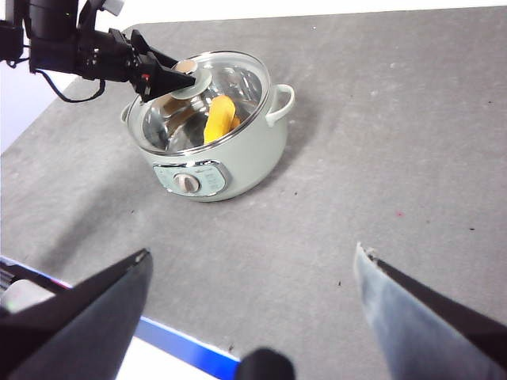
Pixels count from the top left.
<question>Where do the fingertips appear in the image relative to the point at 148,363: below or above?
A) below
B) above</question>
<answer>B</answer>
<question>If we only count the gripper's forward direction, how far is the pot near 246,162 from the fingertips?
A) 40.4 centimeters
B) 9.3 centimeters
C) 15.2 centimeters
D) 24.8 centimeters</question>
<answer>A</answer>
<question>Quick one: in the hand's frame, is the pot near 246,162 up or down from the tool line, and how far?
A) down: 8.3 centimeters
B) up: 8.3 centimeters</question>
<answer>A</answer>
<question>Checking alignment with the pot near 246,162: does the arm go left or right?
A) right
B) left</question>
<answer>B</answer>
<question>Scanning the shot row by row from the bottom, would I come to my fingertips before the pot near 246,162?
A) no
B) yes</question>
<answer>B</answer>
